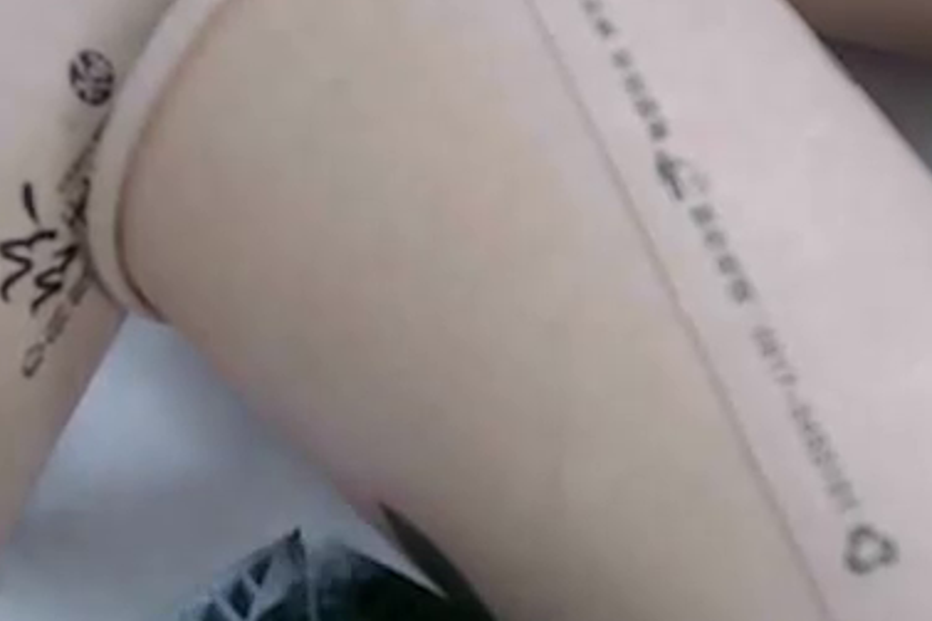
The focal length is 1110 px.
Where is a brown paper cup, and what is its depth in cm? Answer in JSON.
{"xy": [488, 171], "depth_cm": 9.8}
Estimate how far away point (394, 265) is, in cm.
10.2
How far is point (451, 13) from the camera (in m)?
0.10
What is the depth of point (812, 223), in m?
0.10
